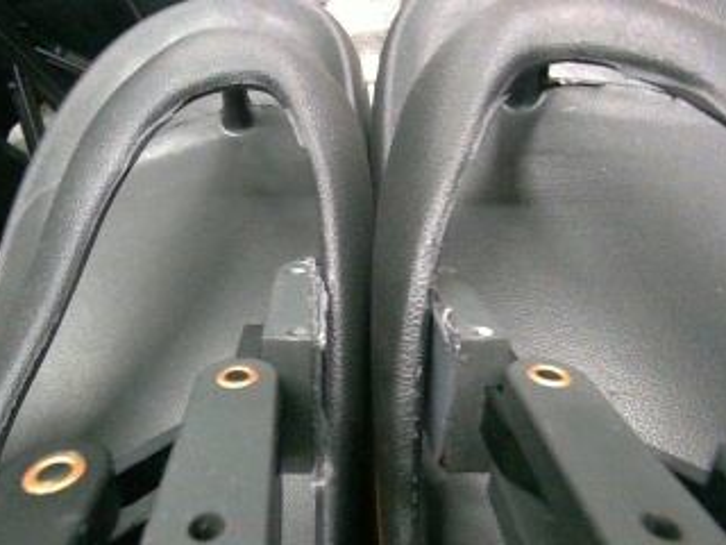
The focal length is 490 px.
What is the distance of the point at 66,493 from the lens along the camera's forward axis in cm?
5.3

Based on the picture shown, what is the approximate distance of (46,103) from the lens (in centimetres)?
117.1

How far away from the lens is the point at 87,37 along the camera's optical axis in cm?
106.1

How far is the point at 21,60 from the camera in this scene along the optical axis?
41.10 inches

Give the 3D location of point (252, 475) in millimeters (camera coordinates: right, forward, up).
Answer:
(-12, 53, -22)

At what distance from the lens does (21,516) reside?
50 mm

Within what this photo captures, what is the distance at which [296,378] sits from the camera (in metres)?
0.077

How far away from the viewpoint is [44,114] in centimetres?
119.2

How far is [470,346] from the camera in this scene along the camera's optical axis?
75mm

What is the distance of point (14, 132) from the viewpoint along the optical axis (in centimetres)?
116.2
